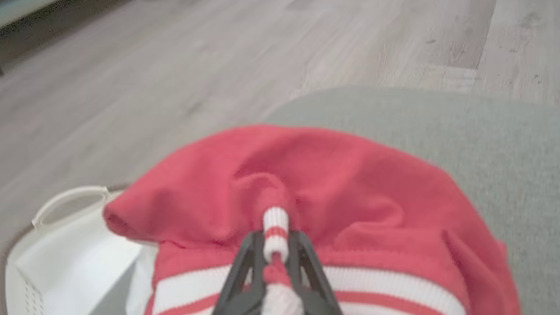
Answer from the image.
Query: Pick the nearer of point [200, 43] and point [497, 50]. Answer in a sentence.
Result: Point [497, 50] is closer.
Query: Need depth of point [390, 68] from the camera. (in cm) Answer in a sentence.
Result: The camera is 111 centimetres from point [390, 68].
Query: Is point [482, 33] nearer the camera than point [262, 27], or is it the reverse? Tell me briefly.
Result: Should be point [482, 33].
Query: Roughly how far is point [390, 68] from point [200, 43] in the actual scene? (in cm) Answer in a sentence.
Result: I get 66 centimetres.
Query: What is the distance between the camera and point [552, 16]? (in cm) Tell me briefly.
Result: Depth: 127 centimetres.
Query: How far off is point [350, 71] from whoever took this picture? (in cm) Tell me briefly.
Result: Close to 112 centimetres.
Query: Between point [350, 71] and point [552, 16], how far is it? (in cm) Answer in a sentence.
Result: I'd say 72 centimetres.
